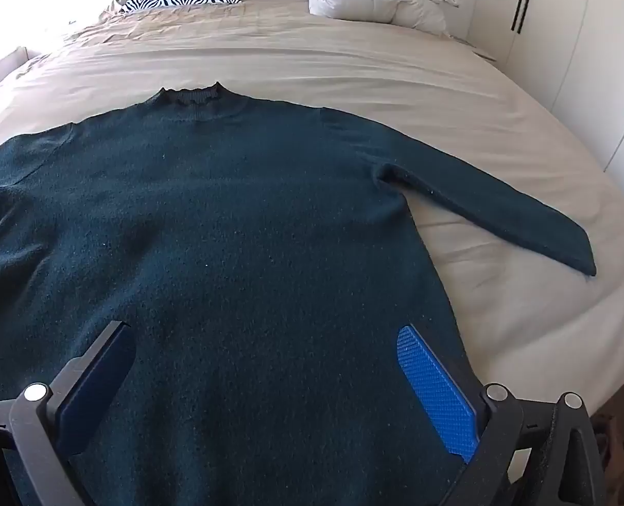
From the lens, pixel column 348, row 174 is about 33.4 cm away.
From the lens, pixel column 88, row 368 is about 7.0 cm away.
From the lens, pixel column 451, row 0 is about 97.6 cm away.
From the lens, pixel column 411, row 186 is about 34.8 cm away.
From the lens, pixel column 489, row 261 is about 30.3 cm away.
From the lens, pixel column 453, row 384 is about 8.0 cm away.
